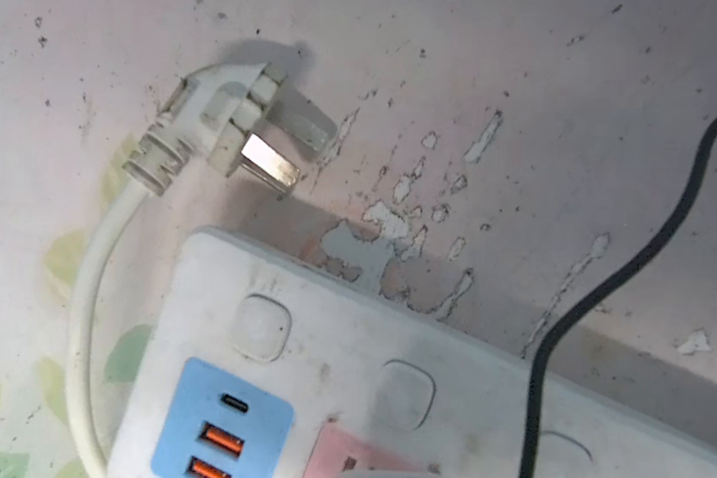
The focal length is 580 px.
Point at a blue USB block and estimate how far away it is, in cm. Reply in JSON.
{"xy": [226, 430], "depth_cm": 16.1}
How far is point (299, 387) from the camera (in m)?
0.16
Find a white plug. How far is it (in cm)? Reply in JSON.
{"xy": [220, 107], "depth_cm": 15.8}
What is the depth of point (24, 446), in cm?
20.8
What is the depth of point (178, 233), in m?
0.20
